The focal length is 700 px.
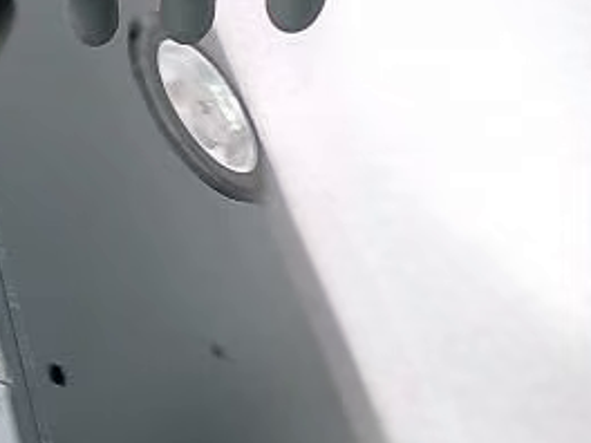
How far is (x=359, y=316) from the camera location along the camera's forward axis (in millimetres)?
673

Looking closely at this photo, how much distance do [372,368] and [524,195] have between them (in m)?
0.188

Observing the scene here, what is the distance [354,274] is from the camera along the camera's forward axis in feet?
2.235

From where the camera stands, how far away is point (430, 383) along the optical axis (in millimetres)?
644

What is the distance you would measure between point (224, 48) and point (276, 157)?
0.142 m

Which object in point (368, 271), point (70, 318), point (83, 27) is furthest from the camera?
point (368, 271)

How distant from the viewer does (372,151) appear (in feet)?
2.270

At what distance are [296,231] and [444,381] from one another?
7.01 inches

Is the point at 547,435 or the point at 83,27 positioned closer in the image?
the point at 83,27

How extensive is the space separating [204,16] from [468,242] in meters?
0.486

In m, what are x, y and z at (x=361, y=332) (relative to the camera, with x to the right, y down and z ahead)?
(0.054, 0.098, 0.672)

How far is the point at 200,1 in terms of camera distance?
189 millimetres

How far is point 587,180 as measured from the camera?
625 millimetres

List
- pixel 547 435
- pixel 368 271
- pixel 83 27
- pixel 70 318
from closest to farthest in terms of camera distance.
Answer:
1. pixel 83 27
2. pixel 70 318
3. pixel 547 435
4. pixel 368 271

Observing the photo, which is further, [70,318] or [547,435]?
[547,435]

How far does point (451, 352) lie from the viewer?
643 millimetres

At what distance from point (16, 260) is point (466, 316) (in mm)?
415

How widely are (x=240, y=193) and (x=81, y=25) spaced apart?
0.446 metres

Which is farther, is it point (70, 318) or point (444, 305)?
point (444, 305)

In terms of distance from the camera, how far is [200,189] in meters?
0.564

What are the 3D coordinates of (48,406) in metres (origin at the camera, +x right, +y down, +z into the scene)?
(-0.109, 0.084, 0.304)

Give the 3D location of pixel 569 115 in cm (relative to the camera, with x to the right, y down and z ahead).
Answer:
(20.4, -8.4, 63.5)

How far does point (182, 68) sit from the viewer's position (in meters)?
0.655
